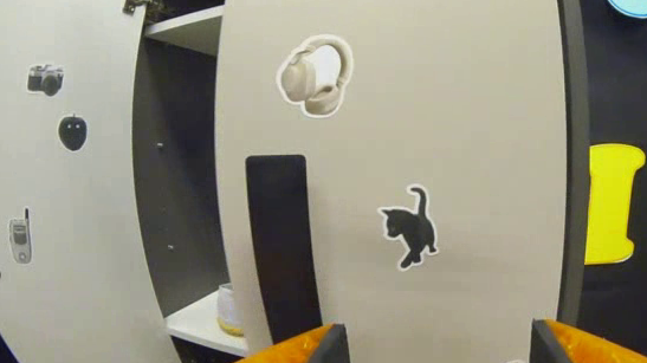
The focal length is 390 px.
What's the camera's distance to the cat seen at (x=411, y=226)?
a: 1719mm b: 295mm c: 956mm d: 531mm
b
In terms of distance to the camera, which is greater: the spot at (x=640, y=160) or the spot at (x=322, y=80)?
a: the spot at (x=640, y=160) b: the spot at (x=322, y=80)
a
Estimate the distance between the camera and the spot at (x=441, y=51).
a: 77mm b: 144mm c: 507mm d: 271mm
d
